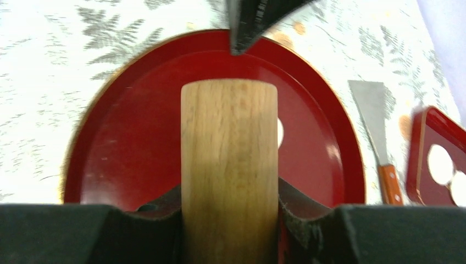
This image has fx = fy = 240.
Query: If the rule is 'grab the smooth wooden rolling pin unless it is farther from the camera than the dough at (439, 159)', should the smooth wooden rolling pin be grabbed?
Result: yes
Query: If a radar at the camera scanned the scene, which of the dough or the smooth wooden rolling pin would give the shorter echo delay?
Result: the smooth wooden rolling pin
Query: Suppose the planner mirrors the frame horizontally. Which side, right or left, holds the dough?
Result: left
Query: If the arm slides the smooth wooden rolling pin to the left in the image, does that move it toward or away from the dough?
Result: away from
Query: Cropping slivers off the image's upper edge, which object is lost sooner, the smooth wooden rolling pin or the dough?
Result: the smooth wooden rolling pin
